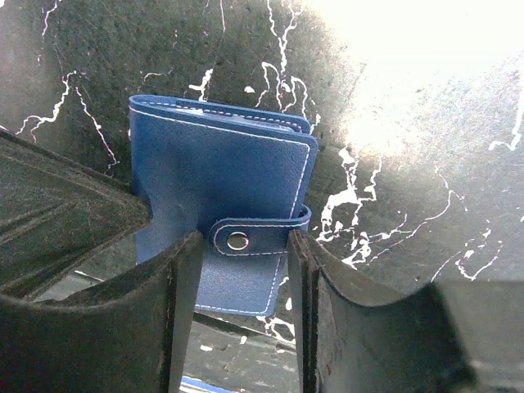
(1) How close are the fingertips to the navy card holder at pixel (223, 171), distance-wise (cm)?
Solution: about 3 centimeters
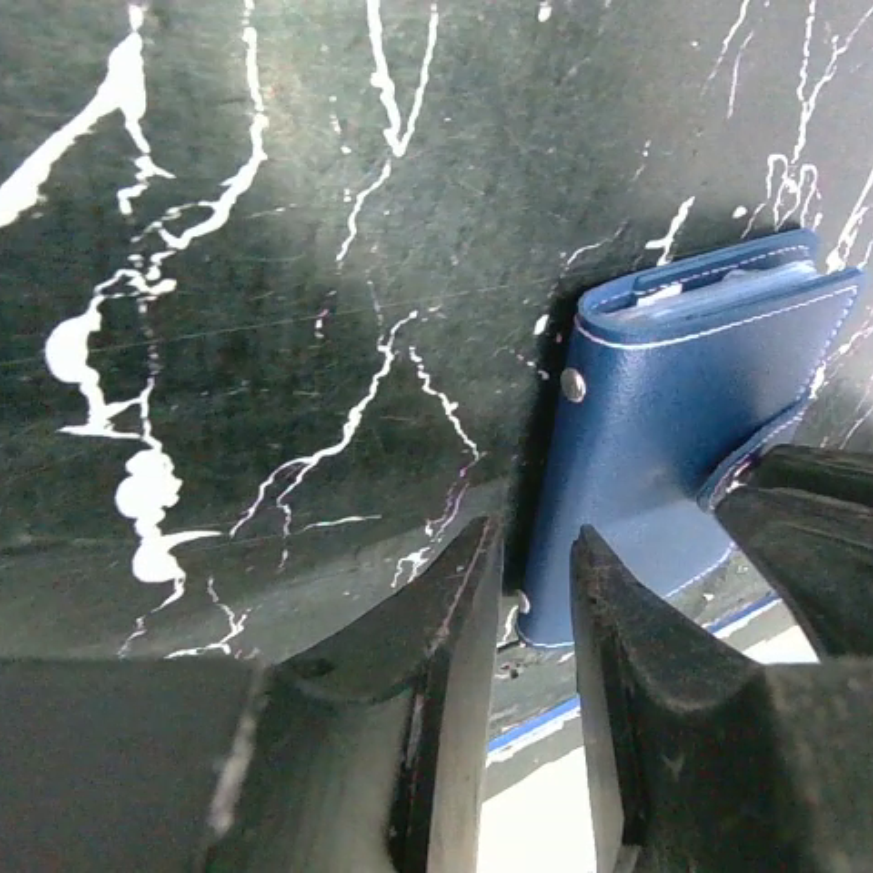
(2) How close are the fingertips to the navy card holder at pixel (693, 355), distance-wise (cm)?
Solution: about 5 centimeters
